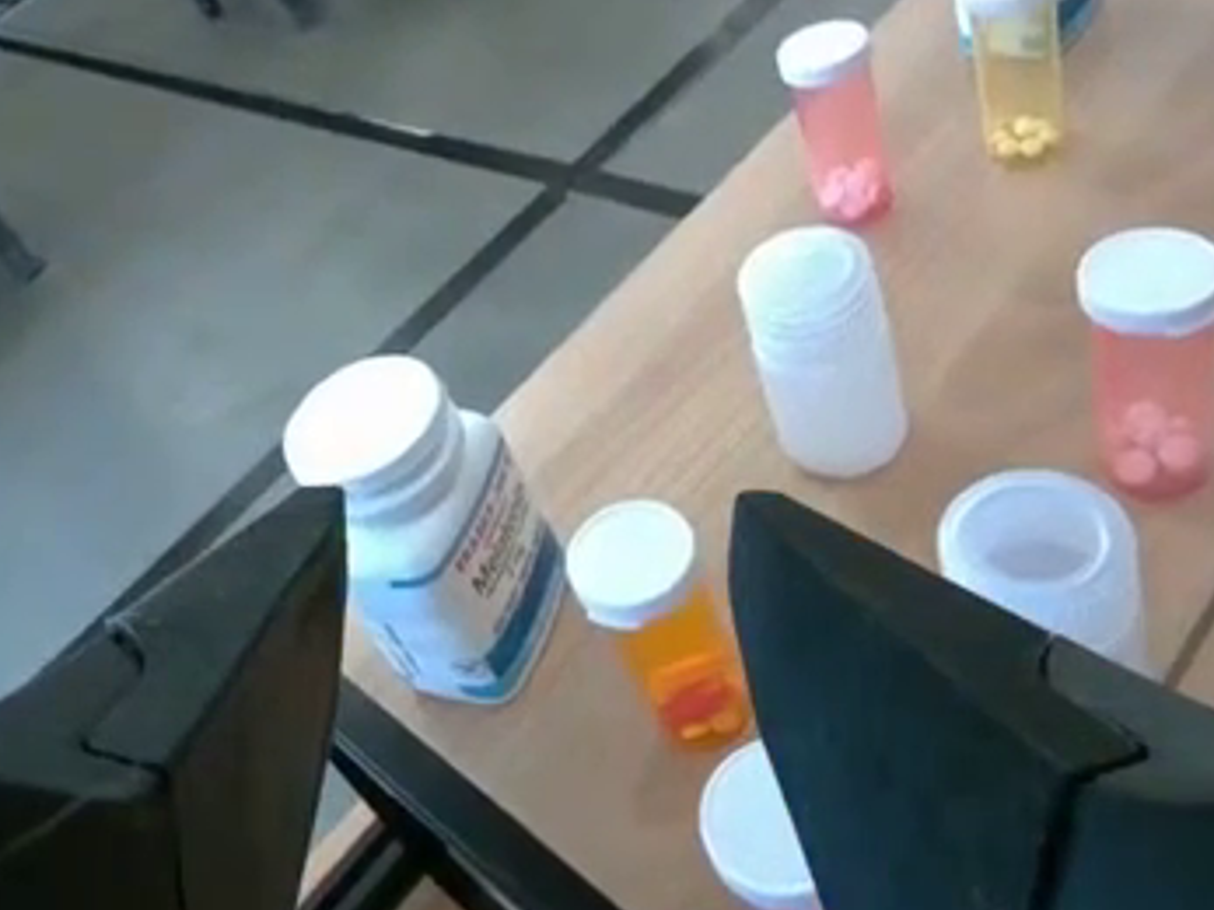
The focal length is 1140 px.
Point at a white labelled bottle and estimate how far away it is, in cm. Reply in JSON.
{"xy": [421, 523], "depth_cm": 25.2}
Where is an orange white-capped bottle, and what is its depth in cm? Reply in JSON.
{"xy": [648, 600], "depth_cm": 22.0}
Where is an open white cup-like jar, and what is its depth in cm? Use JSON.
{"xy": [1040, 561], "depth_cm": 20.1}
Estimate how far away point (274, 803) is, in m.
0.077
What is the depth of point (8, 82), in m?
4.197
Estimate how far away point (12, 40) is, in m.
4.611
